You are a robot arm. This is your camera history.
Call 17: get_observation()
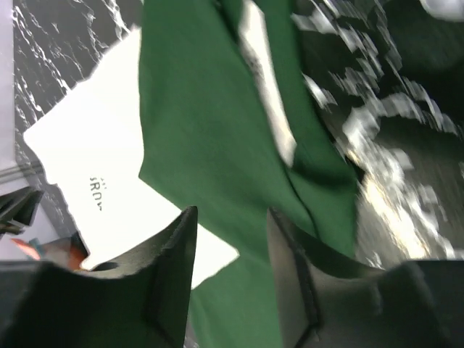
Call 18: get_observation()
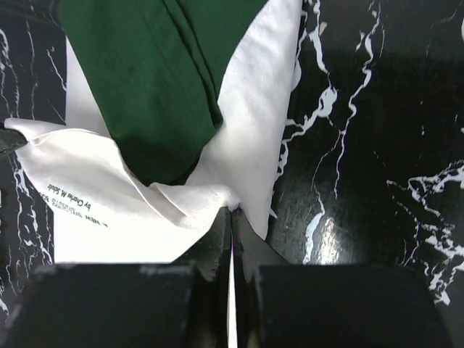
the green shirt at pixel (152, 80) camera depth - 23.0 centimetres
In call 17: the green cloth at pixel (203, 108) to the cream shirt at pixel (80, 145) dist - 31.4 centimetres
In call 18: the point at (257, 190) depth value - 20.3 centimetres
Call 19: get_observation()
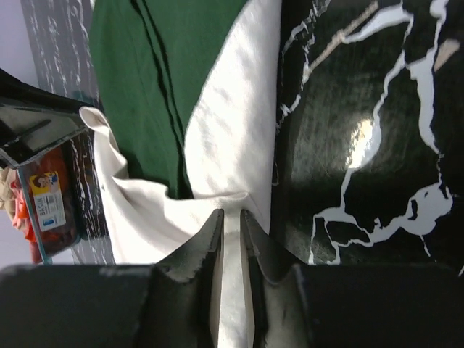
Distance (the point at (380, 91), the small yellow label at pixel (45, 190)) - 62.4 centimetres
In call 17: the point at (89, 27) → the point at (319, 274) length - 39.9 centimetres
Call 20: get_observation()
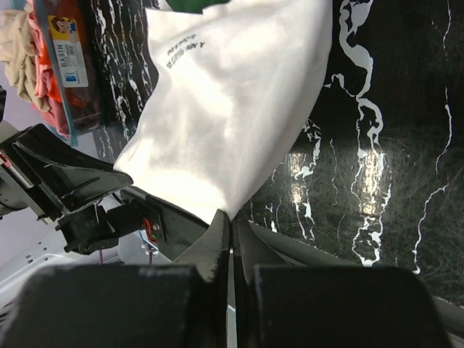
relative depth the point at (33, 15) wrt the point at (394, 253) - 26.3 centimetres
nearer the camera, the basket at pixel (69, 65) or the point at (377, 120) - the point at (377, 120)
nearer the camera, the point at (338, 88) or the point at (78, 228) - the point at (338, 88)
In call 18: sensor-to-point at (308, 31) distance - 19.5 centimetres
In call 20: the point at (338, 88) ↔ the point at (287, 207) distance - 12.9 centimetres
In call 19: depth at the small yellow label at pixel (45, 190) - 55.3 centimetres
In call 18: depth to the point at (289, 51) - 18.7 centimetres
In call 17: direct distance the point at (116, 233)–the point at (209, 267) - 23.8 centimetres
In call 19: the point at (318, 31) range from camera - 10.9 centimetres
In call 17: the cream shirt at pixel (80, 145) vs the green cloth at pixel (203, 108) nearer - the green cloth
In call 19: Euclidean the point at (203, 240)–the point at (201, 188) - 5.9 centimetres
